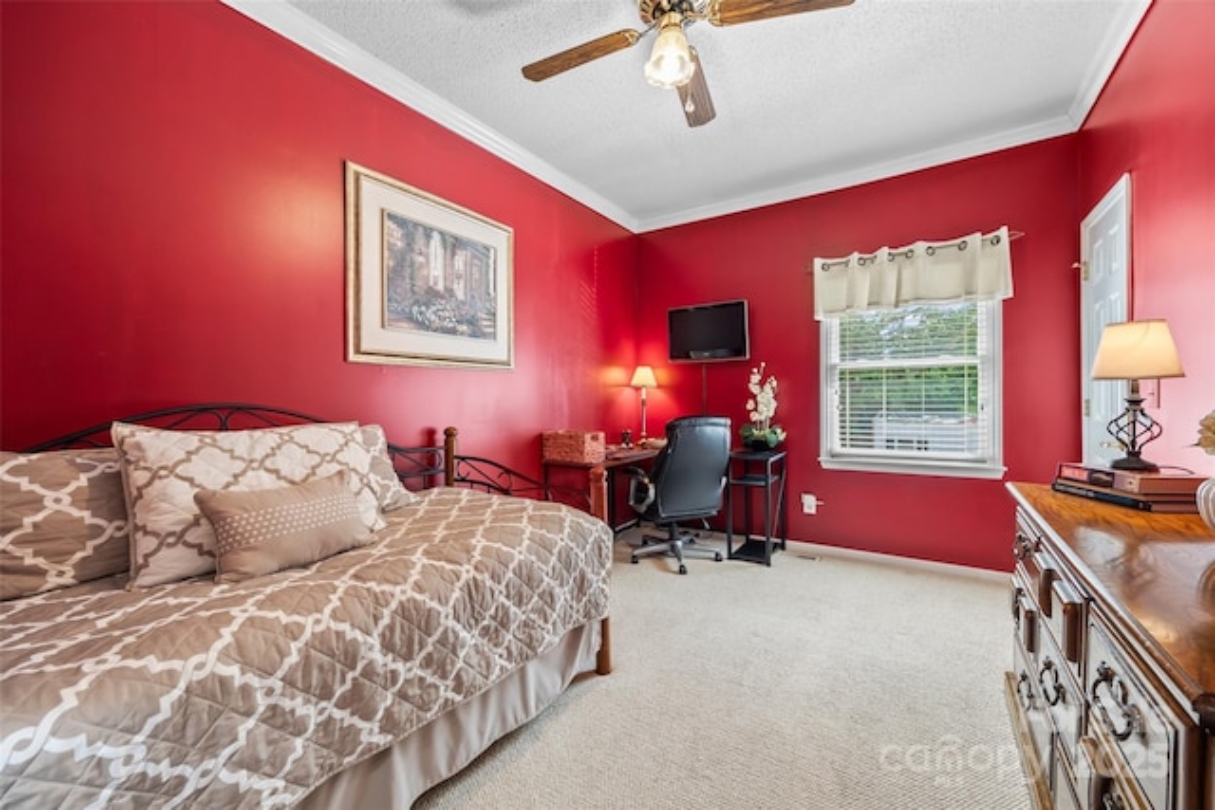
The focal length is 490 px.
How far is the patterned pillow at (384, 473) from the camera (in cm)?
211.5
